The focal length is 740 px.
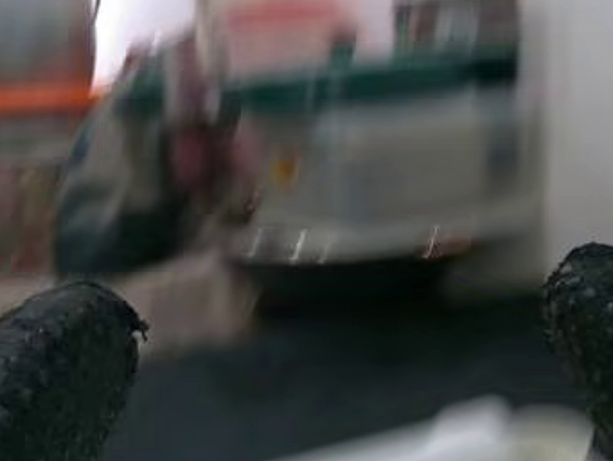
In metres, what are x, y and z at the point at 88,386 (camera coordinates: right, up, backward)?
(-0.025, -0.018, -0.085)

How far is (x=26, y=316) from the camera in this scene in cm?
8.2

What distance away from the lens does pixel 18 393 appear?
70 mm

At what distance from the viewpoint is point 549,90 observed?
71.7cm

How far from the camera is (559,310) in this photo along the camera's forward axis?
9.8 cm

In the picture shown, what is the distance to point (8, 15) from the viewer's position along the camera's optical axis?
33.24 inches

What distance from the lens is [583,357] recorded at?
92 millimetres

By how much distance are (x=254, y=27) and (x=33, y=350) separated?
89.7 centimetres

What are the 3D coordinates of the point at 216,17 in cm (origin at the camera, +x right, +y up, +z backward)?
(-11.4, 26.9, -93.1)

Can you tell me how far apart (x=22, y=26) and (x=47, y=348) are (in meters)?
0.867

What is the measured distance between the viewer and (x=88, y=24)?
2.974ft

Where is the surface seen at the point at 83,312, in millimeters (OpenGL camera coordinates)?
(-27, -10, -87)

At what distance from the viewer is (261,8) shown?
935 mm

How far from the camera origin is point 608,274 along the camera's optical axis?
0.091 meters

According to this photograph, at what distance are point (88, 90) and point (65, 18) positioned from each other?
103 mm
